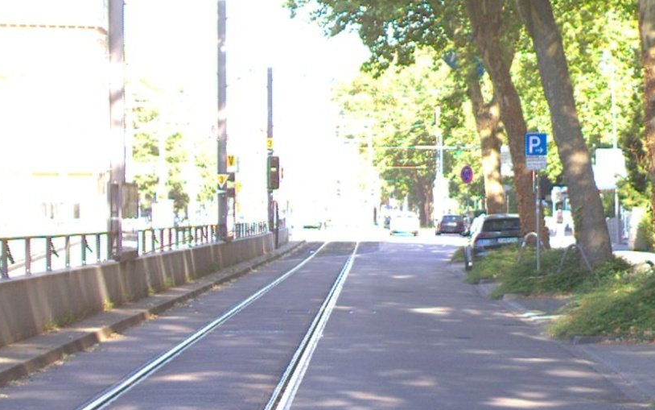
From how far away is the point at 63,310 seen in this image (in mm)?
31513

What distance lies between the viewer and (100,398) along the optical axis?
2255cm

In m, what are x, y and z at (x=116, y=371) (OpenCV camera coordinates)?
(-2.00, 1.57, 26.19)

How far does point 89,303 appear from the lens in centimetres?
3411

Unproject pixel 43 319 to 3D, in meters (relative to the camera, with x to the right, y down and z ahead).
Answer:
(-3.04, 1.21, 29.60)

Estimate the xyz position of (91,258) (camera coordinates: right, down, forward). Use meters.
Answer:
(-3.04, 0.69, 35.60)

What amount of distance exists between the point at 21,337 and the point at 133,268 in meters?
11.5

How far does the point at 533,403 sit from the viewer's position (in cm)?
2252

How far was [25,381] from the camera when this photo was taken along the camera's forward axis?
2408cm

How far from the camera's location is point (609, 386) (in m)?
25.0

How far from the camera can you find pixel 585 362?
93.5ft

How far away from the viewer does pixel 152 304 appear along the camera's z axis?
41.0 m

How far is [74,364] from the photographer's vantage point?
27.6 meters
